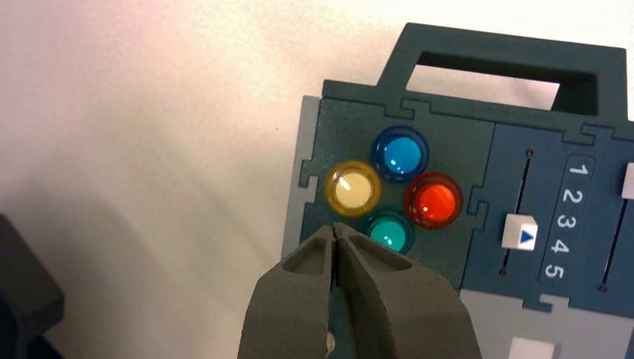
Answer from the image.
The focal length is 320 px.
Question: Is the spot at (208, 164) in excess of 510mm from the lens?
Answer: no

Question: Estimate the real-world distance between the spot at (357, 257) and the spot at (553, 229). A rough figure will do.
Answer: ~148mm

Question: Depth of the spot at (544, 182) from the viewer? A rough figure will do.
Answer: ~177mm

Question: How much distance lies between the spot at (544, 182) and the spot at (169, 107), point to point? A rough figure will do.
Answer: ~283mm

